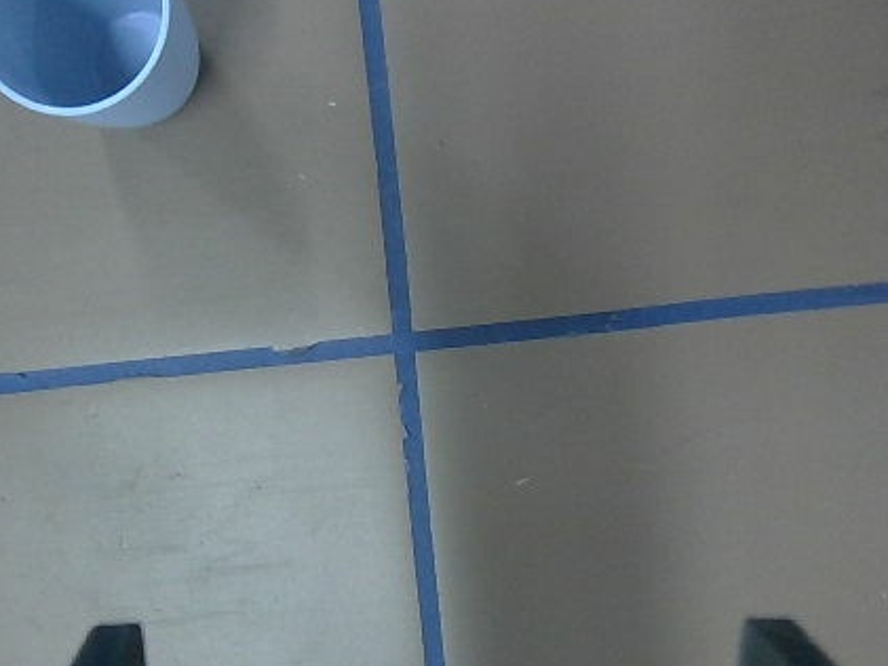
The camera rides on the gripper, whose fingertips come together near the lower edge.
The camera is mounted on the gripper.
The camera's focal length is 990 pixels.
How far in the gripper's pointing direction does the cup lie beyond the fingertips, in cm? A rough figure will do. -> 31 cm.
Figure out if the end effector must move up or down in its own image frame to point at the cup. -> Up.
Is the target, the cup, left or right of where the fingers are? -> Left.
